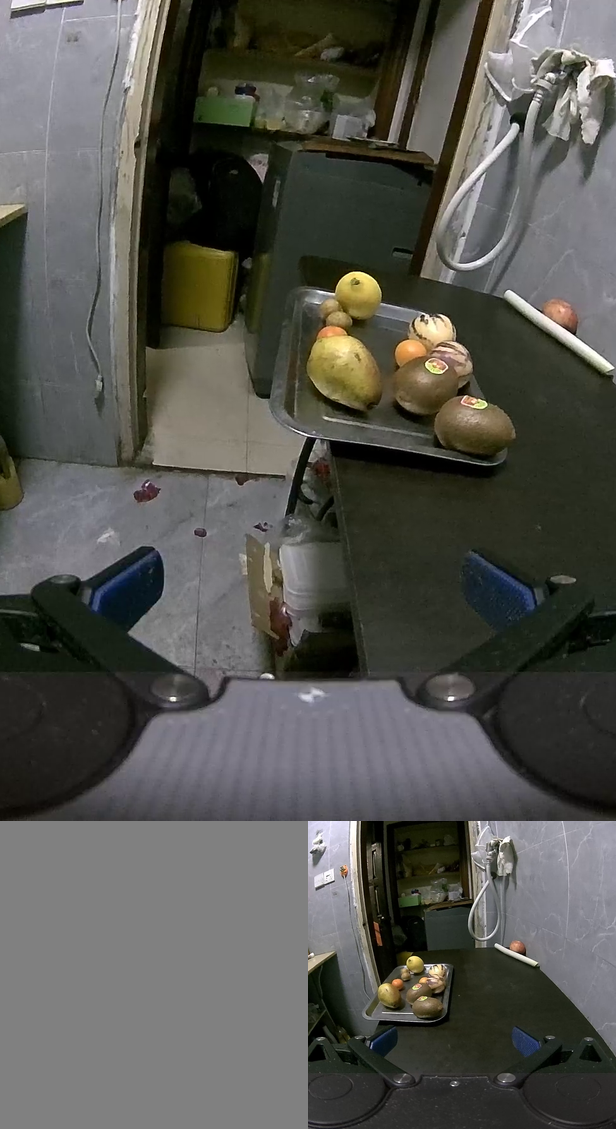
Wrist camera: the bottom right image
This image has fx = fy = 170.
<question>Depth estimate for the counter seen at (500,1001), please.</question>
<answer>About 16.8 inches.</answer>
<question>Compare the depth of the spot at pixel (402,891) and the spot at pixel (500,1011); which is closer to the camera?</question>
<answer>The spot at pixel (500,1011).</answer>
<question>How much farther than the spot at pixel (527,1050) is the spot at pixel (406,1054) from the camera?</question>
<answer>About 7.2 inches.</answer>
<question>The spot at pixel (450,879) is it farther from camera than the spot at pixel (472,908)?</question>
<answer>Yep.</answer>
